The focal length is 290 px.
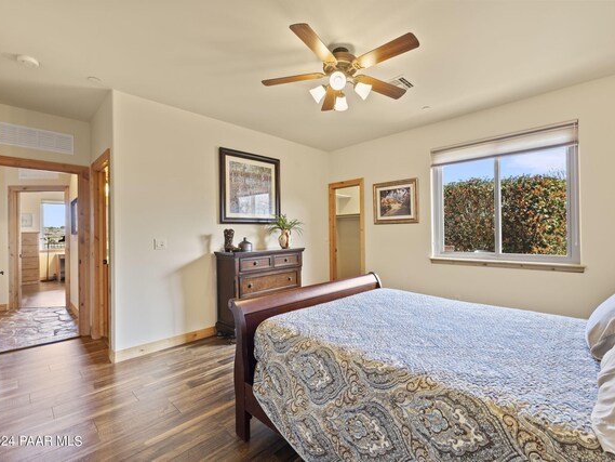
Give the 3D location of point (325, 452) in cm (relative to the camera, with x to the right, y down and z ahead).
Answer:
(9, 102, 136)

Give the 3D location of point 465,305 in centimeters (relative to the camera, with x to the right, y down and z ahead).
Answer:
(118, 56, 214)

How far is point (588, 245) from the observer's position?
2761mm

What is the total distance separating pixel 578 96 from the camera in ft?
9.15

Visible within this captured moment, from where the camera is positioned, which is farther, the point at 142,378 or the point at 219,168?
the point at 219,168

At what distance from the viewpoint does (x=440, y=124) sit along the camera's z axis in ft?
12.5

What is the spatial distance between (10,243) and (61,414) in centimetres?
407

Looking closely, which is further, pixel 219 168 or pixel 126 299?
pixel 219 168

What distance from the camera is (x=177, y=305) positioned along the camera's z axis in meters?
3.43

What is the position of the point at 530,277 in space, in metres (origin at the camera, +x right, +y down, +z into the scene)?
(2.43, 0.50, 3.09)

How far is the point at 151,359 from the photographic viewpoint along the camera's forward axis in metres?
3.02

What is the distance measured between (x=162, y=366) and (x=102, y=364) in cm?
61

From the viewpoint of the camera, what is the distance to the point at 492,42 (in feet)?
7.15

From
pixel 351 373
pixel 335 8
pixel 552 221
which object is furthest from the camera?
pixel 552 221

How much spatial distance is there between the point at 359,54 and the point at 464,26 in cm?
76

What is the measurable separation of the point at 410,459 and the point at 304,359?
2.01ft

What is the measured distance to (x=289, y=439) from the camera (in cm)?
152

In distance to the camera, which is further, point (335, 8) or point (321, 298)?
point (321, 298)

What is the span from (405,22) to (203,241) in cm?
301

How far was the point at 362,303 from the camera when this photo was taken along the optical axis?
7.32 ft

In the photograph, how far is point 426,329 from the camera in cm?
165

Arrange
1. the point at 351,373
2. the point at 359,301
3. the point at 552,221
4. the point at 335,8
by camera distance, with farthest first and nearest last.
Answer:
the point at 552,221 > the point at 359,301 > the point at 335,8 > the point at 351,373

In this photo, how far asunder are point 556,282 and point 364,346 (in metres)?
2.76
